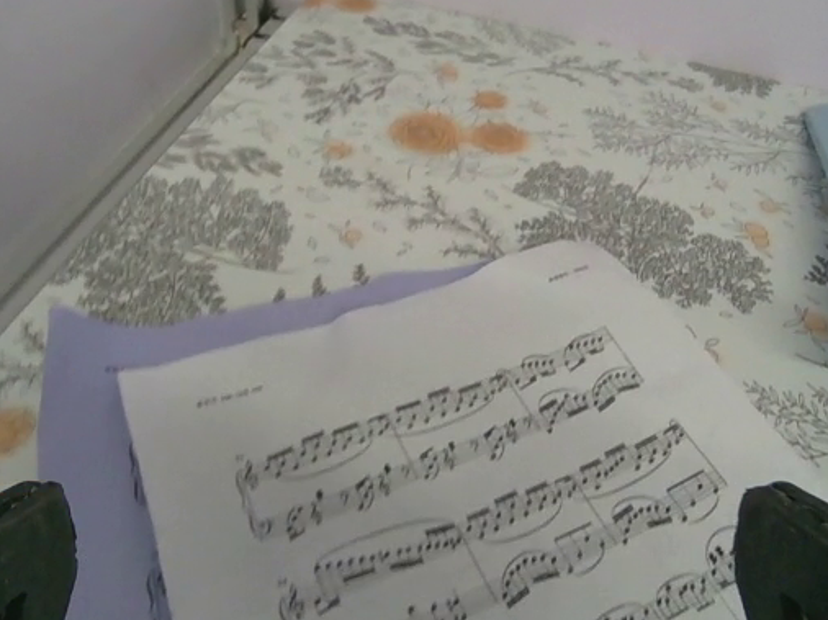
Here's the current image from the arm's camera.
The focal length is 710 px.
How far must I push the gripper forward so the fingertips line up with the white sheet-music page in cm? 12.0 cm.
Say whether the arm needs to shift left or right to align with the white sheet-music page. Right.
